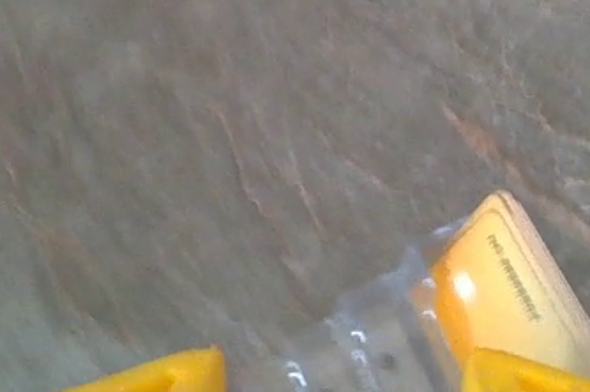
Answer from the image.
Is the gold card at (505,290) found on the right side of the jaws from the camera's view? -> yes
Estimate depth: the gold card at (505,290). Use cm. A rough figure will do. -> 19
